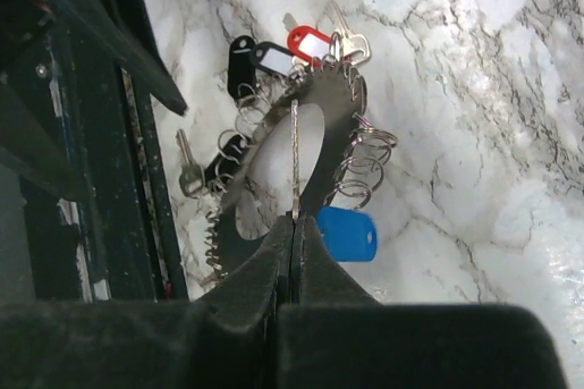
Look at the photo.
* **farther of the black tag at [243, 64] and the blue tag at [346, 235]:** The black tag
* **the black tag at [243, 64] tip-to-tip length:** 4.9 centimeters
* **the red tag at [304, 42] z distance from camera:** 30.7 centimeters
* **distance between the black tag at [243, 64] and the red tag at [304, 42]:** 5.0 centimeters
